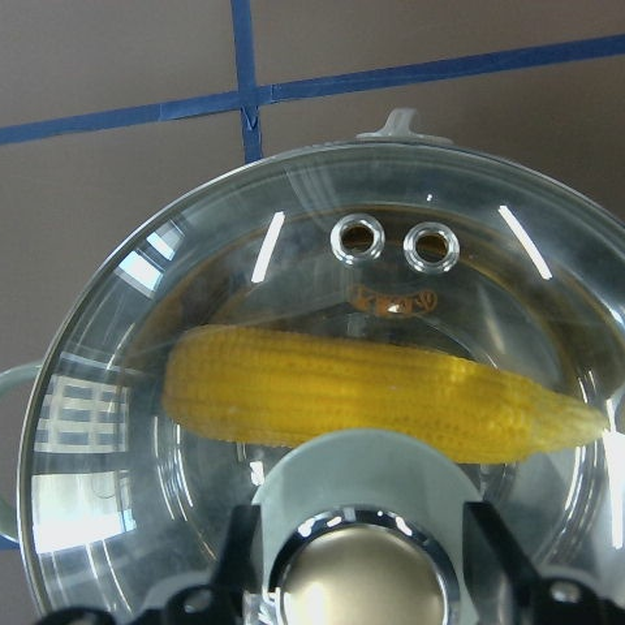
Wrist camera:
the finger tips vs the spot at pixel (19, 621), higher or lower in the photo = higher
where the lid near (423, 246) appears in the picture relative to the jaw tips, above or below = above
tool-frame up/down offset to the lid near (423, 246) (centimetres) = 8 up
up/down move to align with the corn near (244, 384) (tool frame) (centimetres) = 2 up
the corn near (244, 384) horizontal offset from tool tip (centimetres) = 4 to the left
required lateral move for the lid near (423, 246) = right
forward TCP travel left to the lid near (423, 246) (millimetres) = 70
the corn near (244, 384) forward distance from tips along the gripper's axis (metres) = 0.08
